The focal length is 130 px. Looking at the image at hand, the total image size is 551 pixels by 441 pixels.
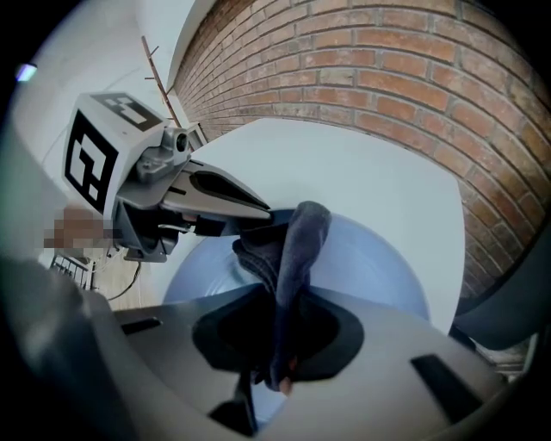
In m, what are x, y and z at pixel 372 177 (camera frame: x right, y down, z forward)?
(0.175, -0.082, 0.207)

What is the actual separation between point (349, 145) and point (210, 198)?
1.139 feet

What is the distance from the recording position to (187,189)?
0.297ft

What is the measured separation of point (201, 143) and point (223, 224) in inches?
82.72

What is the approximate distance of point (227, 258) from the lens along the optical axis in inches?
5.79

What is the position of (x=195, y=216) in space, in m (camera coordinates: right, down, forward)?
(-0.067, -0.003, 0.093)

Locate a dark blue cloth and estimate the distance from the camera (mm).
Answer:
[293,251], 95 mm

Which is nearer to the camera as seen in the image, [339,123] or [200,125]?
[339,123]

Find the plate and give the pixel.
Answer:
(369,266)

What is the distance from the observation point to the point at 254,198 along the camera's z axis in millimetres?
142

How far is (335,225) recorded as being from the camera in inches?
5.22

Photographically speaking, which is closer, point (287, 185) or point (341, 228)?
point (341, 228)

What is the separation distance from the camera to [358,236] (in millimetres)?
122

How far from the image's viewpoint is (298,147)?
30.9 centimetres

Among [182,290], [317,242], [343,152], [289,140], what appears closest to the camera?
[317,242]

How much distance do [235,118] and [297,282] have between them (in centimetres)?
104.0

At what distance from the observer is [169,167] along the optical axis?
83mm

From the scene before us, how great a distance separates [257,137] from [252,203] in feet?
1.251

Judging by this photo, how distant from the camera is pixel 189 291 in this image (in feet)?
0.409
